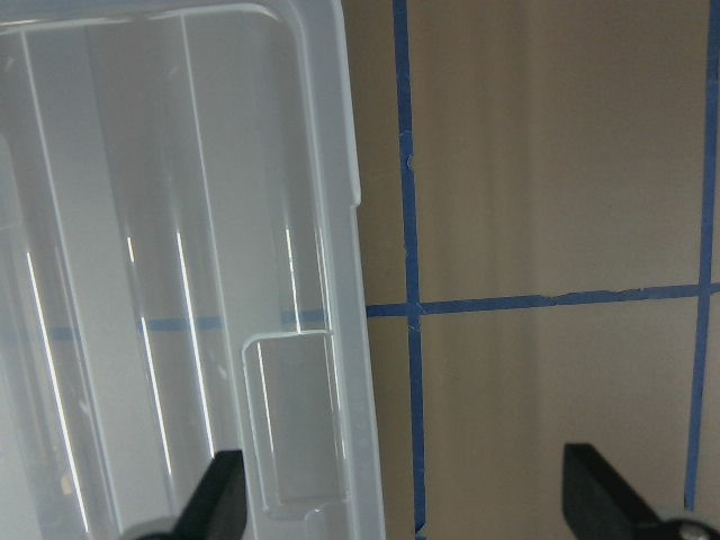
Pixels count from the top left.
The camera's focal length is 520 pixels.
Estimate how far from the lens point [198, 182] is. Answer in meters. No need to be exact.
0.39

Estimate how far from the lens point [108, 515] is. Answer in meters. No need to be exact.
0.44

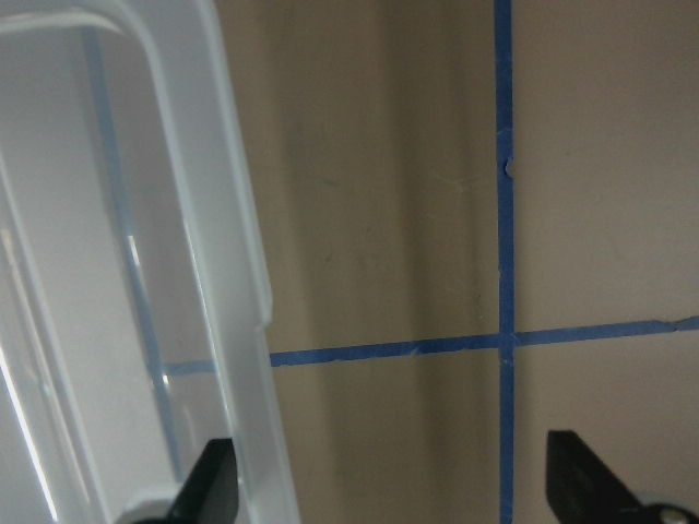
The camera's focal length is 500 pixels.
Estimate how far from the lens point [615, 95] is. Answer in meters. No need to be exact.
0.30

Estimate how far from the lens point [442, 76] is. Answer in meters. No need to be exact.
0.30

